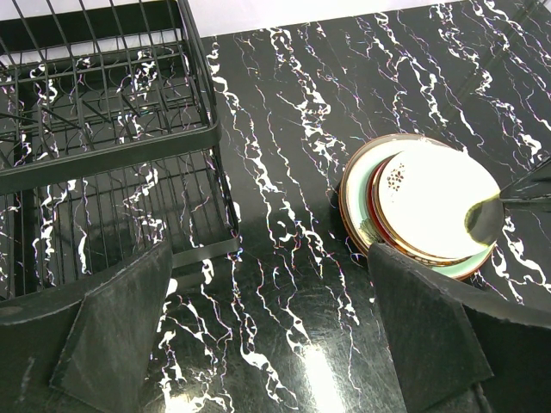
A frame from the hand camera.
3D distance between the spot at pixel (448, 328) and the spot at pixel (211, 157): 43.8 cm.
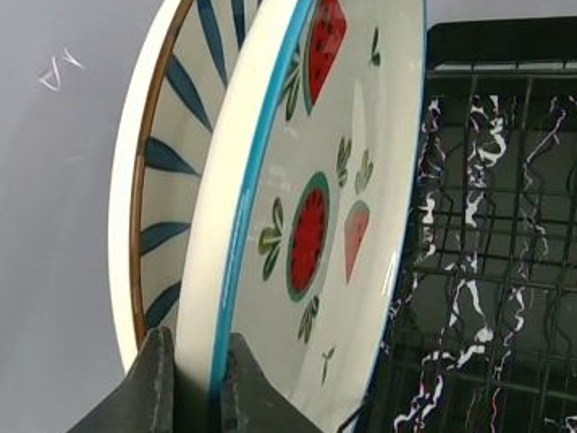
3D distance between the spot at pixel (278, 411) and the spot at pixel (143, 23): 38.4 cm.
